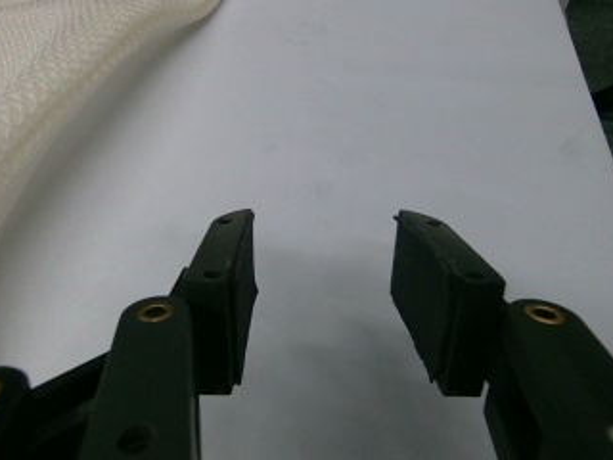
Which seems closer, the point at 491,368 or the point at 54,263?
the point at 491,368

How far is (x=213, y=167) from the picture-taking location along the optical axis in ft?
0.55

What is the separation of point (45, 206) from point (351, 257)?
12.2cm

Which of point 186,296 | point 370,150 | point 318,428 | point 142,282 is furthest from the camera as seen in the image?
point 370,150

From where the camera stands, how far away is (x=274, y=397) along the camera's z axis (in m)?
0.11

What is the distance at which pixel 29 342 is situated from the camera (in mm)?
127

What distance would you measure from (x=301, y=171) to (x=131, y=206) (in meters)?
0.07

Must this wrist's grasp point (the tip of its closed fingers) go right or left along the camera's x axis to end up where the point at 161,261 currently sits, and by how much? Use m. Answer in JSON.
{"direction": "left", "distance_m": 0.054}

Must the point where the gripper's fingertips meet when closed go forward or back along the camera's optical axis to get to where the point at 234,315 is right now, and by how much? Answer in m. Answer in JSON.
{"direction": "back", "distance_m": 0.038}

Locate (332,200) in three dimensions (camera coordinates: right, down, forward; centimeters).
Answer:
(0.9, -1.1, 15.3)

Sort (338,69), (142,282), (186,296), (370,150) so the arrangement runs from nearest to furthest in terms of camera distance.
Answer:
(186,296)
(142,282)
(370,150)
(338,69)

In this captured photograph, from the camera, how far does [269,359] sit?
12.0cm

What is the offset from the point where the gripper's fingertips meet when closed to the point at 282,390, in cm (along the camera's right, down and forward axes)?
(-1.1, 3.8, 0.2)

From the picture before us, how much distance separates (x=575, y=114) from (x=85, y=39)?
0.674 ft

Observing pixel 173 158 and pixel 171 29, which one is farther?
pixel 171 29

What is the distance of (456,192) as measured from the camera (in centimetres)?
15.2

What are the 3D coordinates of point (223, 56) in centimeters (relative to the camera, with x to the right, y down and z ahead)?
(-4.3, -9.0, 21.3)

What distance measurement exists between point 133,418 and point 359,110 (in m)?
0.16

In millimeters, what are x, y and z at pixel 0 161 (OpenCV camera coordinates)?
(-102, -23, 134)

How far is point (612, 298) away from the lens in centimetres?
12.6

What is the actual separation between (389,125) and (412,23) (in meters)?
0.08

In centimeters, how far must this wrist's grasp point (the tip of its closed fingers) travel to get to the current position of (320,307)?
2.4

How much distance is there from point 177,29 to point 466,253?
0.22m

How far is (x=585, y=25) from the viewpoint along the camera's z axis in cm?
140.9

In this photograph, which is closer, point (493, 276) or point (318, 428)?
point (493, 276)

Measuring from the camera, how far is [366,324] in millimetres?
125

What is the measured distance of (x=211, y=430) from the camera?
0.360 ft
